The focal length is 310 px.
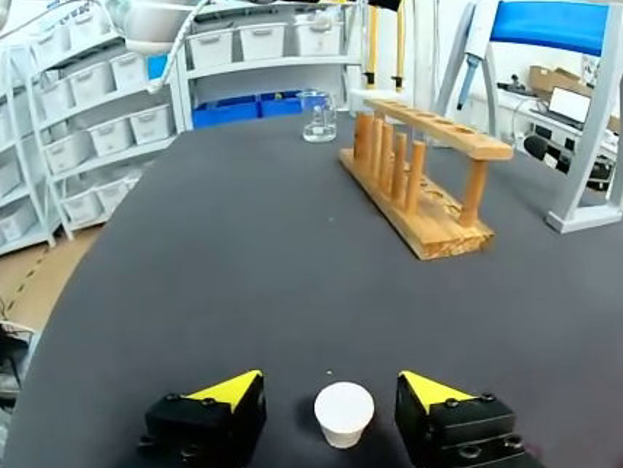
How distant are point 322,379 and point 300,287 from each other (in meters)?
0.07

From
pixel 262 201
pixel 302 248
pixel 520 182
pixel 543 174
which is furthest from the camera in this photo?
pixel 543 174

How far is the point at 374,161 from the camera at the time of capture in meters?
0.30

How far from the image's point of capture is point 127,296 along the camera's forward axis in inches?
7.54

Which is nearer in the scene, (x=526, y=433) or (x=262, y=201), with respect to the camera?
(x=526, y=433)

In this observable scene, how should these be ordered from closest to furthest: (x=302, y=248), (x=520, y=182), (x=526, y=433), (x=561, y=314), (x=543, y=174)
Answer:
(x=526, y=433), (x=561, y=314), (x=302, y=248), (x=520, y=182), (x=543, y=174)

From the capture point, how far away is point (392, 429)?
106 millimetres

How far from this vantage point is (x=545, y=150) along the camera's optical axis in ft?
4.69

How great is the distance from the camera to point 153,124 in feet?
5.76

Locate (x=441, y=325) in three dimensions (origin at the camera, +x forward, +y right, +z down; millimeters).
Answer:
(154, 72, 50)

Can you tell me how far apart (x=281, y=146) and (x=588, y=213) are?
0.45 m

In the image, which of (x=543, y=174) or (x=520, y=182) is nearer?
(x=520, y=182)

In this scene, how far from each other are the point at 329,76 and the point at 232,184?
2.26m

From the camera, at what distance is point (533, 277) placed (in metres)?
0.18

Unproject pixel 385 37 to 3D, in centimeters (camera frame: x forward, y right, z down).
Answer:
(210.7, 56.4, -163.7)

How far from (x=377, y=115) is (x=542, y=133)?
10.000 ft

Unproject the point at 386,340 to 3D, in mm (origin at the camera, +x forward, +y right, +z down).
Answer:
(150, 39, 55)

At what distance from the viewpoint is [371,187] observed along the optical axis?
0.979ft

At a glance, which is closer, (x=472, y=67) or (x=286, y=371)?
(x=286, y=371)

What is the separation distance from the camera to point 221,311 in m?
0.18

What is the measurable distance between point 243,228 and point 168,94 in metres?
2.31

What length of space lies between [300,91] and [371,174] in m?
2.22

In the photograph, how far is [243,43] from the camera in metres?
1.59
